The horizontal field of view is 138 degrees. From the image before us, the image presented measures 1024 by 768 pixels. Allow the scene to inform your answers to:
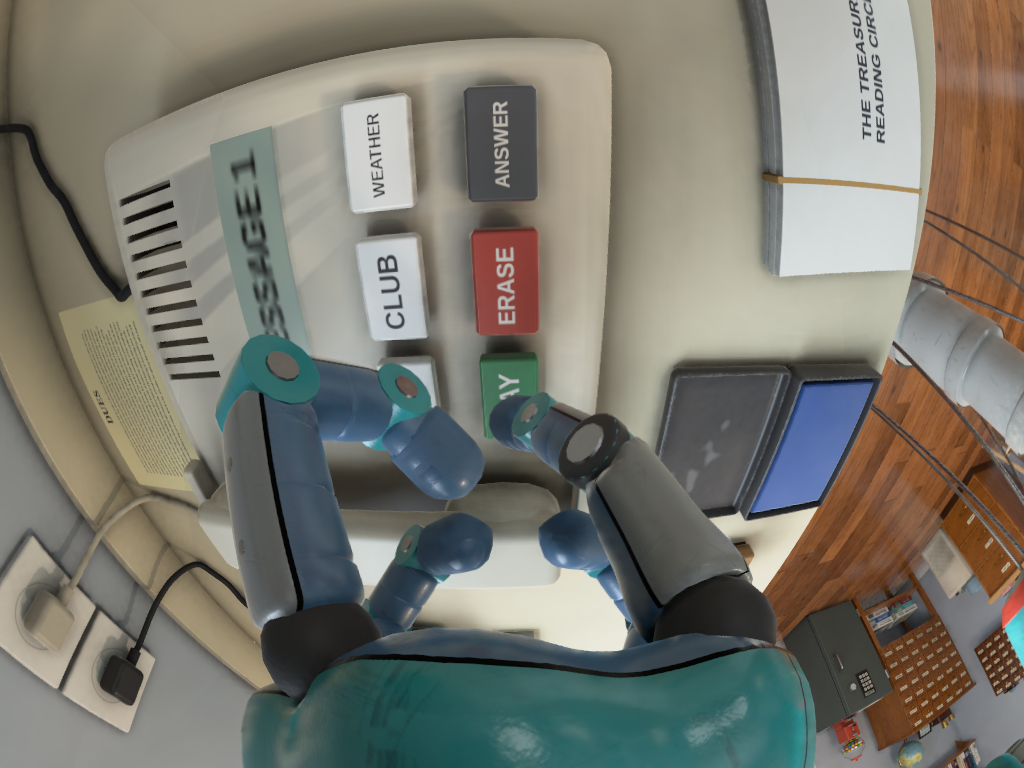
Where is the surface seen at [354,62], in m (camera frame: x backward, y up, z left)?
(-0.095, 0.096, 0.047)

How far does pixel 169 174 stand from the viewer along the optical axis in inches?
4.08

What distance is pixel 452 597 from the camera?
30.0cm

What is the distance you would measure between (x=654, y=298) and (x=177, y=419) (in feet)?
0.92

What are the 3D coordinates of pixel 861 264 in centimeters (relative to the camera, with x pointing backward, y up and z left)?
(-15.2, 5.8, -17.1)

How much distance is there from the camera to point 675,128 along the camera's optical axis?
0.456 ft

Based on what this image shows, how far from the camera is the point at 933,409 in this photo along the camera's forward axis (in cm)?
125.6

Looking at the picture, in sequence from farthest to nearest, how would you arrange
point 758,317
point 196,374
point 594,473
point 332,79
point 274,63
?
1. point 758,317
2. point 196,374
3. point 274,63
4. point 332,79
5. point 594,473

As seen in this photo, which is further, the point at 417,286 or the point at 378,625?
the point at 417,286

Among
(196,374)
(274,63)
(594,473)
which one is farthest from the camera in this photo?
(196,374)

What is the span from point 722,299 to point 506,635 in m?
0.18

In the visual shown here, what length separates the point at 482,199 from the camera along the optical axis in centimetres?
11.1

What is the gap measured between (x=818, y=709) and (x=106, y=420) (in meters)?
3.63

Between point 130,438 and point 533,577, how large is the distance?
0.29 meters

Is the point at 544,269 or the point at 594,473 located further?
the point at 544,269

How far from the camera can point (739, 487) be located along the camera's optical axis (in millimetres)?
240

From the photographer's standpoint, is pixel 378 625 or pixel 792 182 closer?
pixel 378 625

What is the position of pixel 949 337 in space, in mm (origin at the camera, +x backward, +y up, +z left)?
(-382, 68, -644)

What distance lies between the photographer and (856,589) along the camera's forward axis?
6.956 feet

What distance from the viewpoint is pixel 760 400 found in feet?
0.67

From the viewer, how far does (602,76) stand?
100 millimetres

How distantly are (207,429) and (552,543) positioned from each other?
0.17 metres

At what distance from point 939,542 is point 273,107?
12.767 ft
